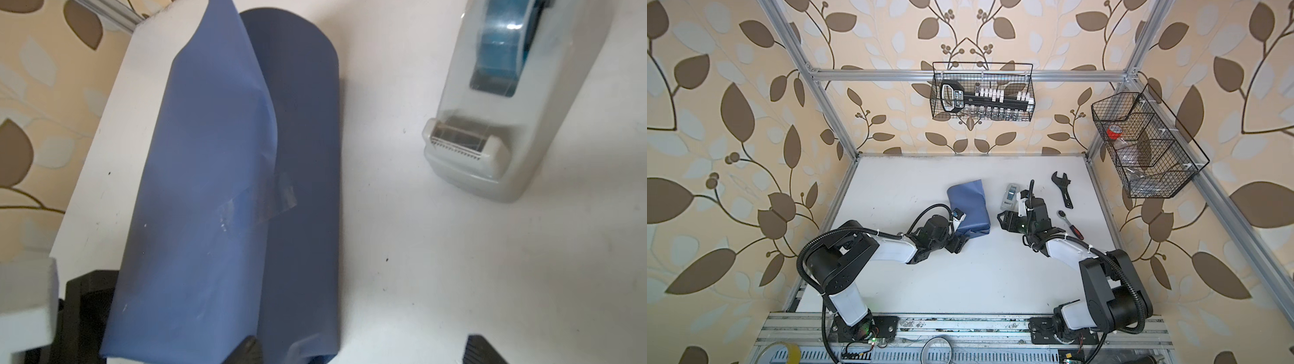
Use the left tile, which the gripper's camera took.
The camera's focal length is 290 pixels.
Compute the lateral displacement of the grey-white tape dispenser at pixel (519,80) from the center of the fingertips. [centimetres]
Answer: right 7.3
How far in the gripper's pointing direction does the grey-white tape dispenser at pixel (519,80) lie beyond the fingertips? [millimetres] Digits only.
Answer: 76
